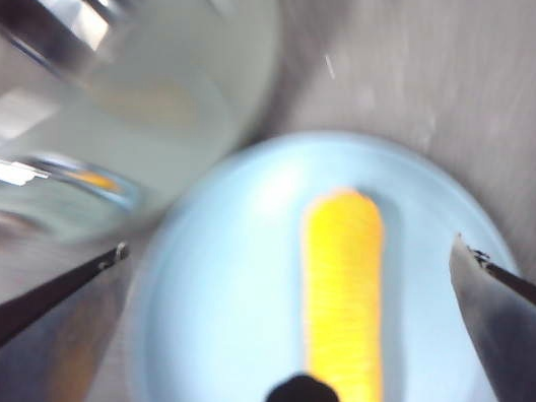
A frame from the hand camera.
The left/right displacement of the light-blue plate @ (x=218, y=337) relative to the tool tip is 4.3 cm left.
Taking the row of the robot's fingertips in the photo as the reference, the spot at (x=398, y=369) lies below it.
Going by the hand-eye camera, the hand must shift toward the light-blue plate down.
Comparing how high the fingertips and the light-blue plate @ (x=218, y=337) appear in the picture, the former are higher.
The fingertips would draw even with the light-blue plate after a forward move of 9.0 cm.
